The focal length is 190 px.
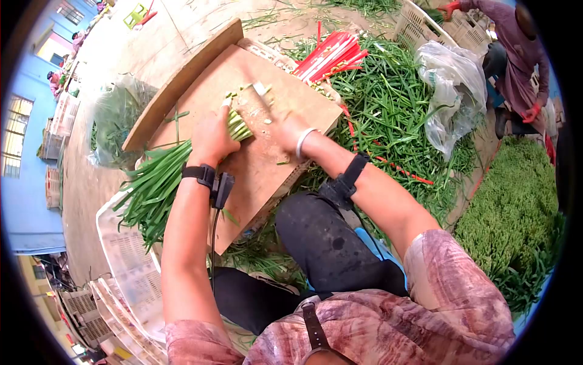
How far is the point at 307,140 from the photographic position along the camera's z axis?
0.937 feet

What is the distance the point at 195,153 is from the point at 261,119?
0.176m

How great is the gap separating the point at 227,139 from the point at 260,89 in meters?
0.167

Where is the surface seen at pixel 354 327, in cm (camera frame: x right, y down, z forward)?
(7.7, 17.6, 14.5)

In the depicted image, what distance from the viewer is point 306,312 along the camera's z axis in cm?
22.5

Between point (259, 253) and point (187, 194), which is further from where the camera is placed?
point (259, 253)

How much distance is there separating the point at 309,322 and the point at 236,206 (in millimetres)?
279

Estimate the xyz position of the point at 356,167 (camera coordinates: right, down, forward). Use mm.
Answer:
(102, -6, 259)

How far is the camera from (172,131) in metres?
0.437

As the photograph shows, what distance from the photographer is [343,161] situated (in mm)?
264

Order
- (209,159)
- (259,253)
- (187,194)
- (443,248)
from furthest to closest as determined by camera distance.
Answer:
1. (259,253)
2. (209,159)
3. (187,194)
4. (443,248)

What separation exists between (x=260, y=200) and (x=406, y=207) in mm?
285

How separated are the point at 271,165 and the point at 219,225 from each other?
18.4 centimetres

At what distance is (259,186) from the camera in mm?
395

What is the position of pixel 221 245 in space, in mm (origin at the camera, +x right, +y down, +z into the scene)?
(-155, 174, 399)

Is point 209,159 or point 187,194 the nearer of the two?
point 187,194

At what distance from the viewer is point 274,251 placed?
2.390 feet

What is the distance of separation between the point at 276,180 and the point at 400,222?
0.257 m

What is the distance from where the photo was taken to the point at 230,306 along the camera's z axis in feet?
1.171

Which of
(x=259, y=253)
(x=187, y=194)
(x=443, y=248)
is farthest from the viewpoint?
(x=259, y=253)

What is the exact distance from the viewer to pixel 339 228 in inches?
13.45

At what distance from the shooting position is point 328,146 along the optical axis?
10.71 inches
